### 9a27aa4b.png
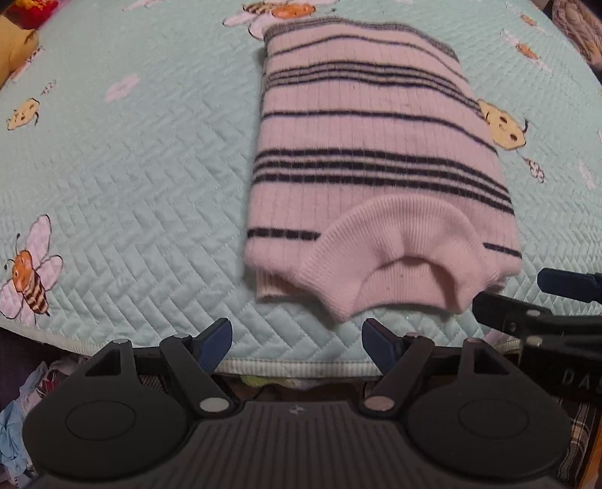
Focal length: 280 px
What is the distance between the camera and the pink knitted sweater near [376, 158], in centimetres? 18.7
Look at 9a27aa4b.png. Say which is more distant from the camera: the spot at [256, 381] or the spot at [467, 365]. spot at [256, 381]
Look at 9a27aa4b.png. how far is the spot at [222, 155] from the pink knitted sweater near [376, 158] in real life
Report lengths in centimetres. 13.7
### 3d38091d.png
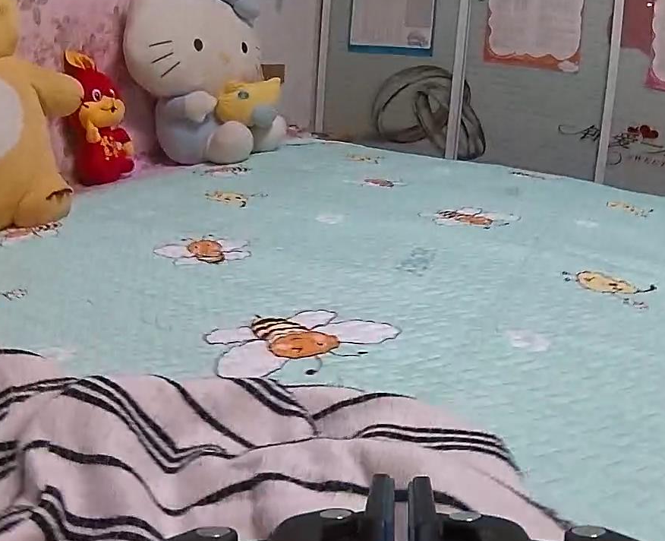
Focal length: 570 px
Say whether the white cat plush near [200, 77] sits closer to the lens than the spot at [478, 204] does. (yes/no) no
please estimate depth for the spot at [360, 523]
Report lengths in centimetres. 9.8
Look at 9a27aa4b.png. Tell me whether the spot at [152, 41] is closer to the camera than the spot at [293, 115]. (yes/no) no
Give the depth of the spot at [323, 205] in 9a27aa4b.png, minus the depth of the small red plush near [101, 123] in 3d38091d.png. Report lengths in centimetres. -110.4
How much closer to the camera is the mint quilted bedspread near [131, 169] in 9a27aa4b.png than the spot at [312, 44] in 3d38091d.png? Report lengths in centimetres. 239.8
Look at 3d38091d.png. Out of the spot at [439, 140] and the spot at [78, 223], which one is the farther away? spot at [439, 140]
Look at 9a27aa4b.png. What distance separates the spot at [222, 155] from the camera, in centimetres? 23.9
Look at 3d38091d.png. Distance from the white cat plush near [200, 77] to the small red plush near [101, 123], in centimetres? 30.9
